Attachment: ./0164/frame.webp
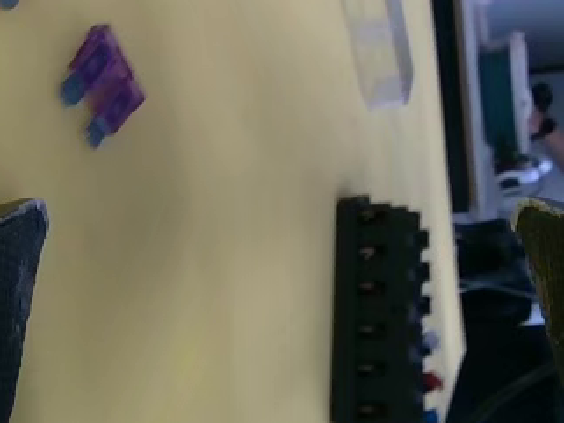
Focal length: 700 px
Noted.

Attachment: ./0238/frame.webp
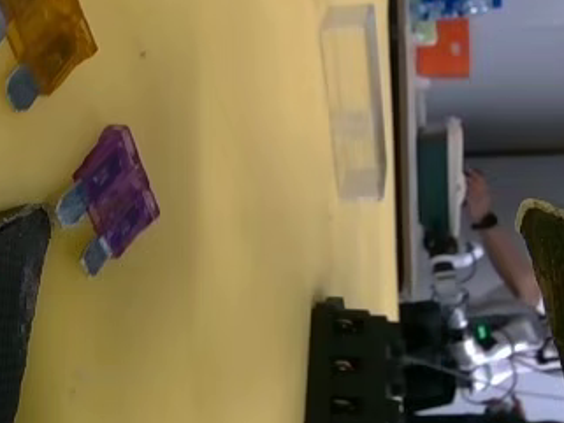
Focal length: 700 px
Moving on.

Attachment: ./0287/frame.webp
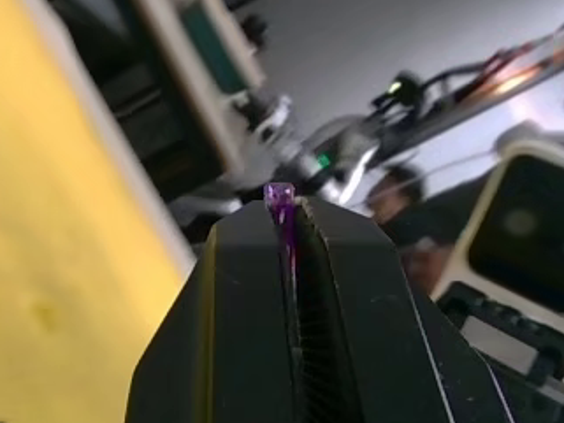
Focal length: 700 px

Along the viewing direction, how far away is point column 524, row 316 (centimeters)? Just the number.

22.5

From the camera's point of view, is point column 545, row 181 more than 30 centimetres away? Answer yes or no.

No

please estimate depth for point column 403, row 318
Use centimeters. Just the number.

7.0

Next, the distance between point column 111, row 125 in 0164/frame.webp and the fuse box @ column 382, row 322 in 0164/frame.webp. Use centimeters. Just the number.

17.7

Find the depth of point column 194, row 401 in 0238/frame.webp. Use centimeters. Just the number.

15.3

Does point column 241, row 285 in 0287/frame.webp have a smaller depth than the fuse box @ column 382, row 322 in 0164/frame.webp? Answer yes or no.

Yes

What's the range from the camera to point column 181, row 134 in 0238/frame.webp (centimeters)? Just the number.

14.9

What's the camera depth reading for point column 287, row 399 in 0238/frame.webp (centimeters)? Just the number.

24.4

